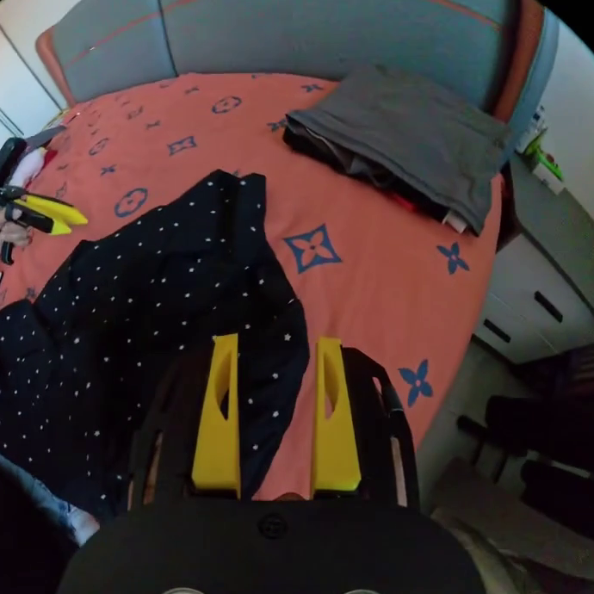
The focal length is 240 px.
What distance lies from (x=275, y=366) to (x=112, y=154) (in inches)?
26.48

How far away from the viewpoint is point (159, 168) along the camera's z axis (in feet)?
1.321

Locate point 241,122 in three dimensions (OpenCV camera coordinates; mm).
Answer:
(-102, -373, 437)

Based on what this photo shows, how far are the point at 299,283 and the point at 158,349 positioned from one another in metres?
0.189

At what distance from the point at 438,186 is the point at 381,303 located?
19.0 centimetres

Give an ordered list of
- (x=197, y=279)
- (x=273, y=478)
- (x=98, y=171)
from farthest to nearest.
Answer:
(x=98, y=171)
(x=197, y=279)
(x=273, y=478)

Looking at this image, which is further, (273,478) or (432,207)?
(432,207)

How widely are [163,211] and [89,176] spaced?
1.234 ft

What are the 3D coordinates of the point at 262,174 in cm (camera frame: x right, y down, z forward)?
(-5.0, -20.0, 36.8)

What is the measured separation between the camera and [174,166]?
1.310 feet

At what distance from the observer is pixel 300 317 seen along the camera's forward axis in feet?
0.784

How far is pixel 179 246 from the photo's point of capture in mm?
306

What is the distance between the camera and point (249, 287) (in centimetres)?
28.2

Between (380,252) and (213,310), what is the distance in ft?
0.718

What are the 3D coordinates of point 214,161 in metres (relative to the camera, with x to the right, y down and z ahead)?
(-0.140, -0.252, 0.392)

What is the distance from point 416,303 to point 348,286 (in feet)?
0.282

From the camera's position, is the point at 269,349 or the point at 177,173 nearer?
the point at 269,349

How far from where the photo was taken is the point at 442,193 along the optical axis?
0.290m

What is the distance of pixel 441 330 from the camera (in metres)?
0.265

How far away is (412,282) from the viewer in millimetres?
286

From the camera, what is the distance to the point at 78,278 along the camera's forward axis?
11.79 inches

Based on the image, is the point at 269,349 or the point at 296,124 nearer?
the point at 269,349

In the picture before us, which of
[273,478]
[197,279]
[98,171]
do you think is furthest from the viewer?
[98,171]
